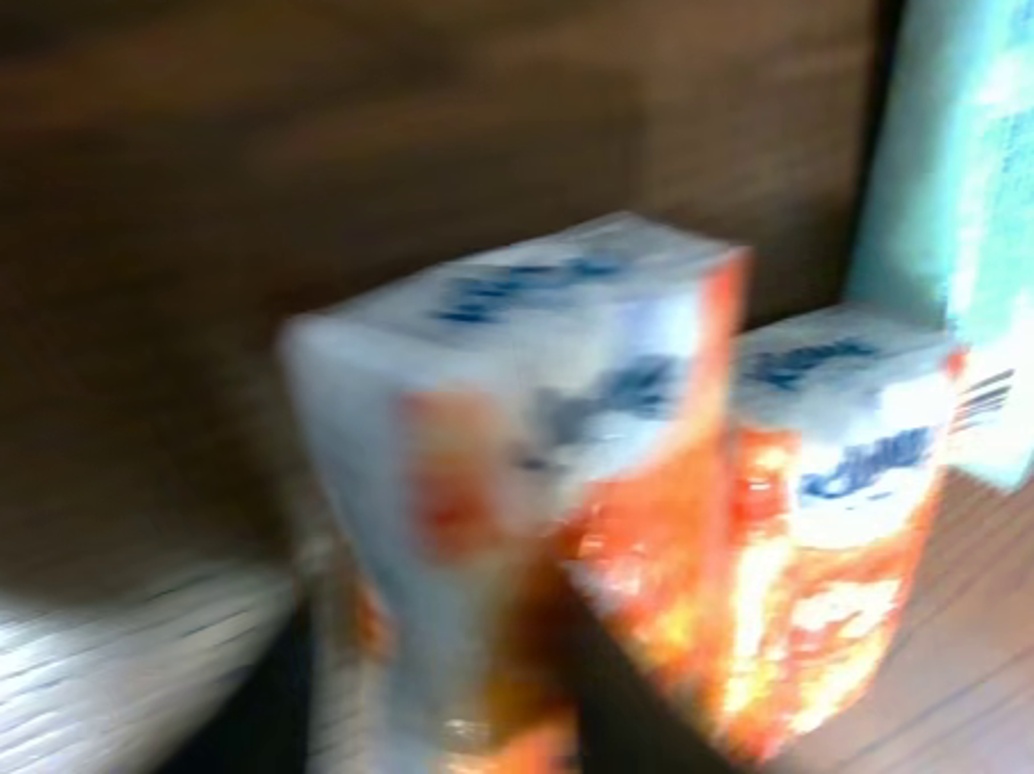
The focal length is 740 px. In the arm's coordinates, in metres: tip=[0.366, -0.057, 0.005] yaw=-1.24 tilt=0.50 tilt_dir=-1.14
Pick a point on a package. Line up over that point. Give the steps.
Package: at (511, 383)
Where the gripper would land: (429, 632)
Error right in the image: about 0.003 m
Error up in the image: about 0.039 m
Image right, in the arm's axes = (cos(yaw), sin(yaw)) = (cos(-1.24), sin(-1.24)) = (0.325, -0.946)
Image up, in the arm's axes = (-sin(yaw), cos(yaw)) = (0.946, 0.325)
Move = error right * image right + error up * image up = 0.003 * (0.325, -0.946) + 0.039 * (0.946, 0.325) = (0.038, 0.010) m
Goal = tip + move = (0.366, -0.057) + (0.038, 0.010) = (0.404, -0.047) m
Length of the move = sqrt(0.038^2 + 0.010^2) = 0.039 m
Lined up to begin with (within 0.02 m)? 0.039 >= 0.02, so no
